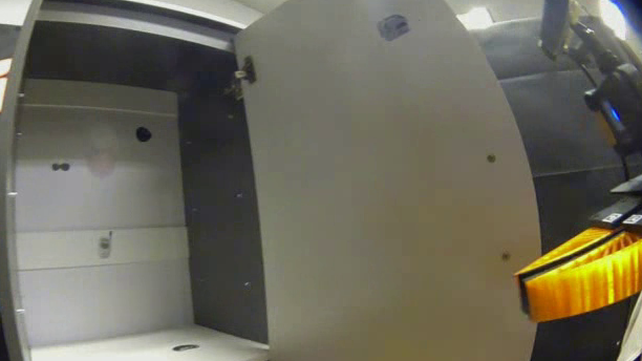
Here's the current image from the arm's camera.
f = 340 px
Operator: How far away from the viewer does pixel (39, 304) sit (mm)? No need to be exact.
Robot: 391 millimeters
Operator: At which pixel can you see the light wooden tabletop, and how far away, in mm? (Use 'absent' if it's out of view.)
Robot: absent
